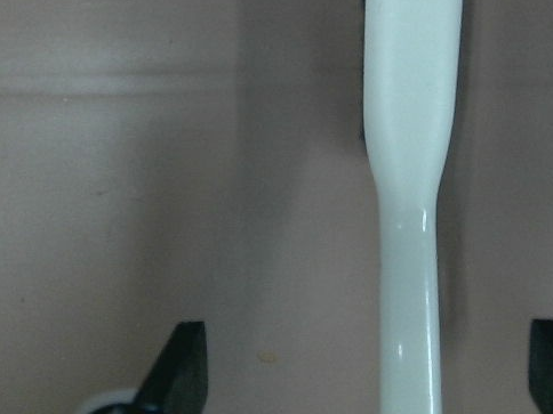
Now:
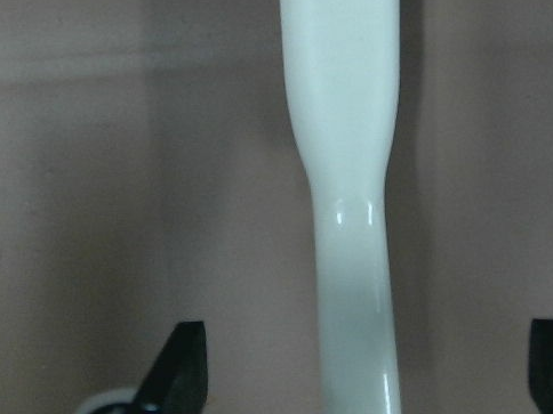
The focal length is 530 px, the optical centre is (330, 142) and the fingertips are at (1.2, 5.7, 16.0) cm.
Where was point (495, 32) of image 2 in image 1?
[529, 69]
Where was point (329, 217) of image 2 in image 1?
[392, 222]
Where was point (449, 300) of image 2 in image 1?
[476, 290]
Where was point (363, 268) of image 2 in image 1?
[417, 268]
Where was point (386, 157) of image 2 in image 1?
[440, 177]
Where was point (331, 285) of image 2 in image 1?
[391, 282]
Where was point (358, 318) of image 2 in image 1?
[411, 311]
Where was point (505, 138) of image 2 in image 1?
[531, 157]
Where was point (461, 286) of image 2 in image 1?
[486, 279]
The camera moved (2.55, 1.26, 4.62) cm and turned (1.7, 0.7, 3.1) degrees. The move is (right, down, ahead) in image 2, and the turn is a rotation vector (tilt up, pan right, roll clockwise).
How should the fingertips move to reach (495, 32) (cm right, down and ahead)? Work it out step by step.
In image 1: (529, 69)
Lens distortion: small
Corrected for the turn = (529, 69) rotated by (-1.7, -0.7, -3.1) degrees = (517, 75)
Shift in y = 75 − 32 = 43 px
Pixels from centre = 75 − 142 = -67 px
Depth = (focal length × move down − pixels from centre × move ahead) / shift = (530 × 1.26 − (-67) × 4.62) / 43 = (667.8 − (-309.54)) / 43 = 977.34 / 43 = 22.7 cm
Right of the camera = (x − centre x) × depth / focal length = (495 − 330) × 22.7 / 530 = 7.1 cm
Down from the camera = (y − centre y) × depth / focal length = (32 − 142) × 22.7 / 530 = -4.7 cm
From the fingertips = (right, down, depth) − fingertips = (7.1, -4.7, 22.7) − (1.2, 5.7, 16.0) = (5.9, -10.4, 6.7) cm
If I closed now, would that point be between the fingertips? no
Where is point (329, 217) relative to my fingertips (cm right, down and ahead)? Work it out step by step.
In image 1: (392, 222)
Lens distortion: small
Corrected for the turn = (392, 222) rotated by (-1.7, -0.7, -3.1) degrees = (390, 235)
Shift in x = 390 − 329 = 61 px
Pixels from centre = 390 − 330 = 60 px
Depth = (focal length × move right − pixels from centre × move ahead) / shift = (530 × 2.55 − 60 × 4.62) / 61 = (1351.5 − 277.2) / 61 = 1074.3 / 61 = 17.6 cm
Right of the camera = (x − centre x) × depth / focal length = (329 − 330) × 17.6 / 530 = 0.0 cm
Down from the camera = (y − centre y) × depth / focal length = (217 − 142) × 17.6 / 530 = 2.5 cm
From the fingertips = (right, down, depth) − fingertips = (0.0, 2.5, 17.6) − (1.2, 5.7, 16.0) = (-1.2, -3.2, 1.6) cm
If I closed now, would that point be between the fingertips? no
